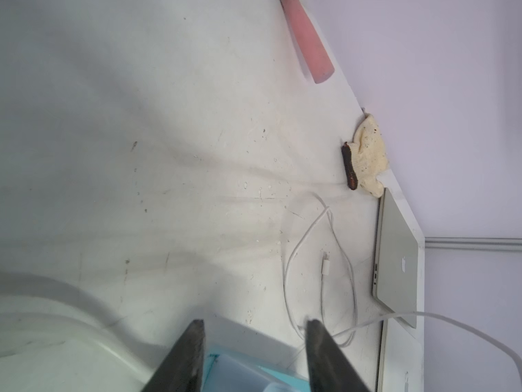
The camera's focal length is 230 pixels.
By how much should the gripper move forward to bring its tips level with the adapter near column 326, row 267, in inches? Still 6.7 in.
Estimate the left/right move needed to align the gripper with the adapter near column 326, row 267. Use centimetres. Close to 8.7 cm right.
